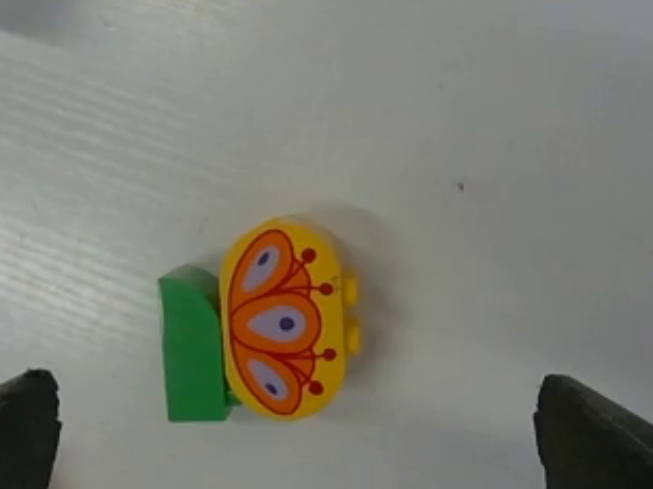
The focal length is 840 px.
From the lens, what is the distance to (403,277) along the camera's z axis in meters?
0.290

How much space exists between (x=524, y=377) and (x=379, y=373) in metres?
0.051

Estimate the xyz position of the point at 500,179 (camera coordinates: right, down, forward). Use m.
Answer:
(0.059, -0.022, 0.284)

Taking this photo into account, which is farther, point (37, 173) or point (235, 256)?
point (37, 173)

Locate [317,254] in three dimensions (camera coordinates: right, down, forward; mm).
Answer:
(-3, 3, 262)

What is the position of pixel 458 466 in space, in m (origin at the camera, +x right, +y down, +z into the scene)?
(0.047, 0.080, 0.296)

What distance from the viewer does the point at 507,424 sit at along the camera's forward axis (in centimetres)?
29.3

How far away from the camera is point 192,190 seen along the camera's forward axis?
11.49 inches

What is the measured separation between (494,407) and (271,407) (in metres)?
0.082

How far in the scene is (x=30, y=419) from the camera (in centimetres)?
13.5

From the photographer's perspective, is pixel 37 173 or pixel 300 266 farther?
pixel 37 173

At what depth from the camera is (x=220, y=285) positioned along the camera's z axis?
26.5 cm

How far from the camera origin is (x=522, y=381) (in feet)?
0.955

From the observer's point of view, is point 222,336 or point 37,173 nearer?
point 222,336

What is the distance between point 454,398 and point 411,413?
0.016 meters

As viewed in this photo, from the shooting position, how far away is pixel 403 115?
28.4cm

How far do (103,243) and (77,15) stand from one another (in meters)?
0.078

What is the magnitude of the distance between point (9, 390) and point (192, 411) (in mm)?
143

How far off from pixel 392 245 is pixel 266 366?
0.062 m

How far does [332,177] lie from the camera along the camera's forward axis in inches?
11.34

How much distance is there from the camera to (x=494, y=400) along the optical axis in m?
0.293
